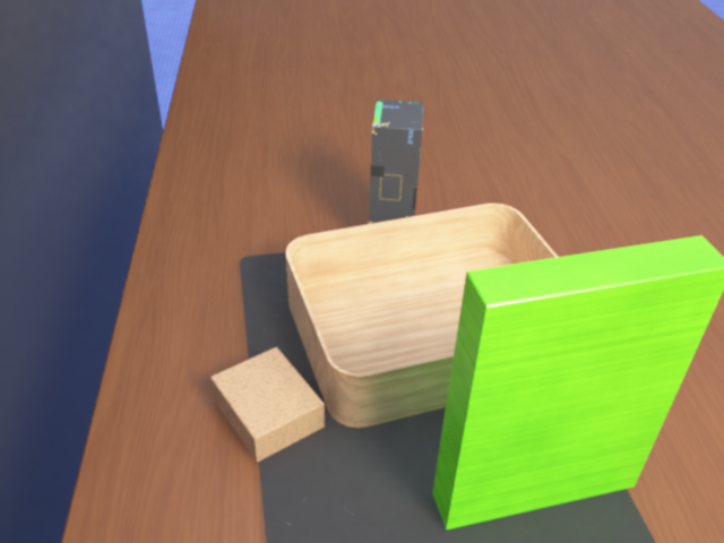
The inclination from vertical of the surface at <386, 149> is 0 deg.
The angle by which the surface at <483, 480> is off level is 90 deg.
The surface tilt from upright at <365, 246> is 0 deg.
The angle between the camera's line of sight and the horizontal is 40 deg.
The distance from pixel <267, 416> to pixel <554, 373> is 0.24 metres.
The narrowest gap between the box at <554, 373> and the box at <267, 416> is 0.11 metres.
